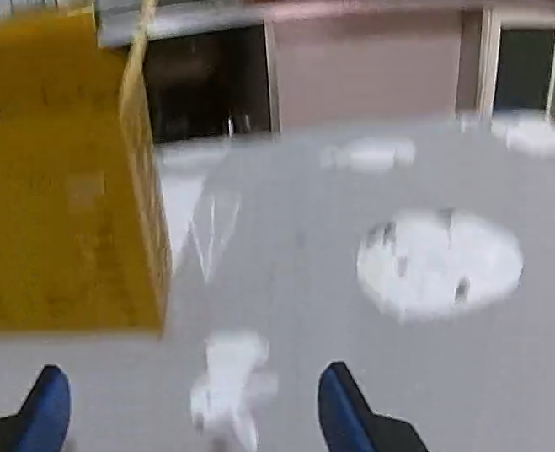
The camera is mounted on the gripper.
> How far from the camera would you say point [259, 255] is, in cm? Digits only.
32.2
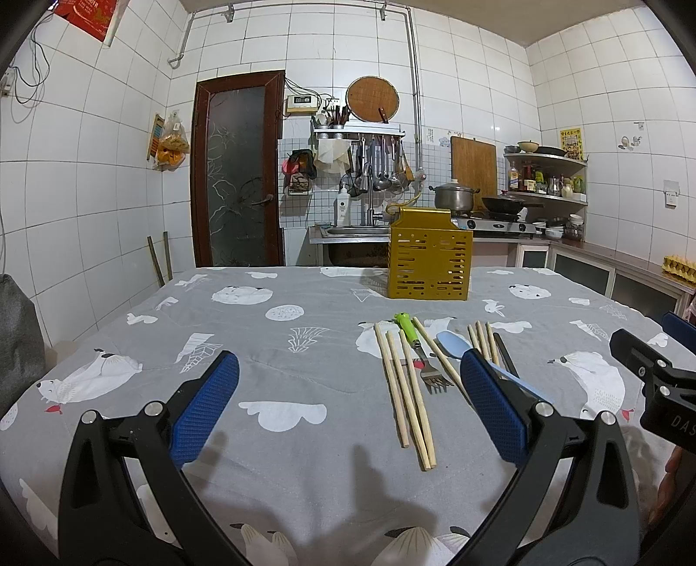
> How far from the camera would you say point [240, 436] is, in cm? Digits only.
17.7
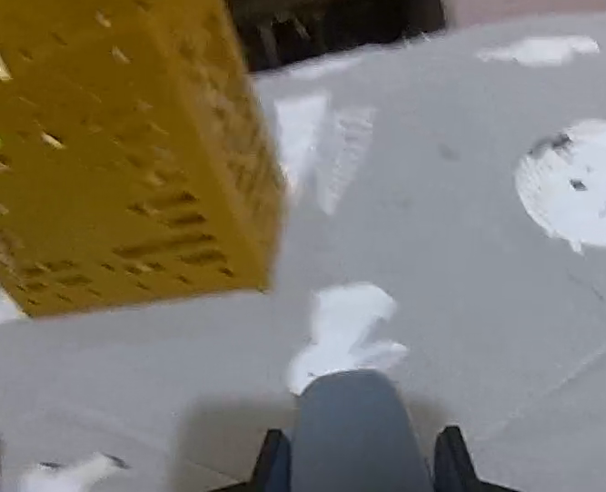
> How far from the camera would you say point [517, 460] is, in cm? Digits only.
15.7
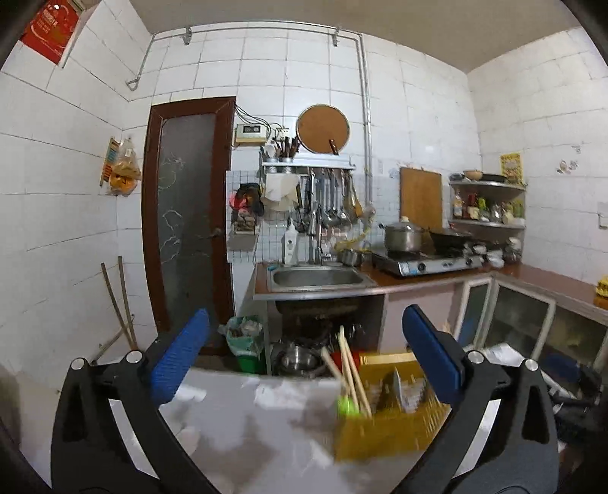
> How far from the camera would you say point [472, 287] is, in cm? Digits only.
117.8
